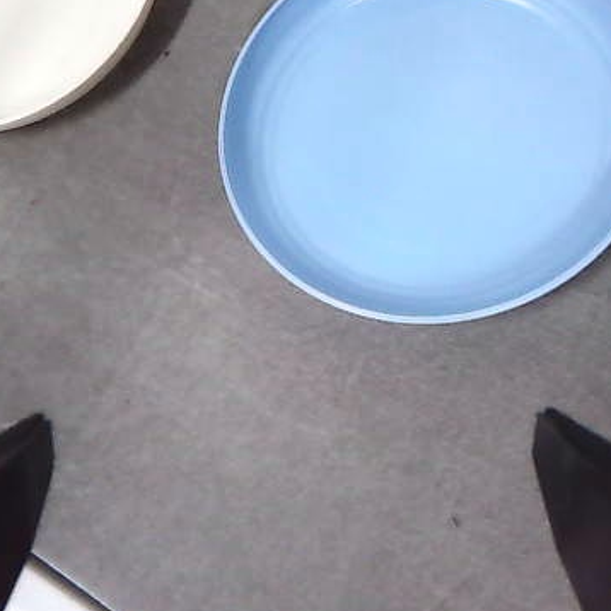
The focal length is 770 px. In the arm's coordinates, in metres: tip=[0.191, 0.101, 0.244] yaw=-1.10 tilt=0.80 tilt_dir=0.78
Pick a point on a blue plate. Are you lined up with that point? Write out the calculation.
Blue plate: pixel (446, 120)
Spot straight below the gripper: (450, 515)
Error right in the picture ≈ 0.012 m
Error up in the picture ≈ 0.179 m
Picture right, in the arm's axes = (cos(yaw), sin(yaw)) = (cos(-1.10), sin(-1.10)) = (0.454, -0.891)
Picture up, in the arm's axes = (-sin(yaw), cos(yaw)) = (0.891, 0.454)
Move = error right × picture right + error up × picture up = 0.012 × (0.454, -0.891) + 0.179 × (0.891, 0.454) = (0.165, 0.071) m
Target = tip + move = (0.191, 0.101) + (0.165, 0.071) = (0.356, 0.172) m
Length of the move = √(0.165² + 0.071²) = 0.180 m
Lined up (within 0.02 m)? 0.180 ≥ 0.02, so no
